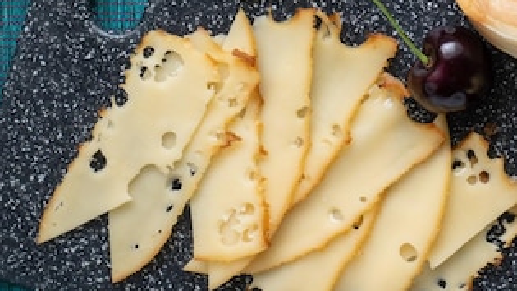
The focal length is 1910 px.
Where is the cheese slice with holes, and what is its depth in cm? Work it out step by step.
Location: (191, 166)
Endpoints: (115, 281), (250, 22)
Size in pixels = sqrt((250 - 115)**2 + (281 - 22)**2) = 292 px
Real size ~ 9.8 cm
Depth = focal length * real size / size in pixels = 1910 * 9.8 / 292 = 64.1 cm
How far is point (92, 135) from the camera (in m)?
0.645
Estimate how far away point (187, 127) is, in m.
0.634
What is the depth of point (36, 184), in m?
0.649
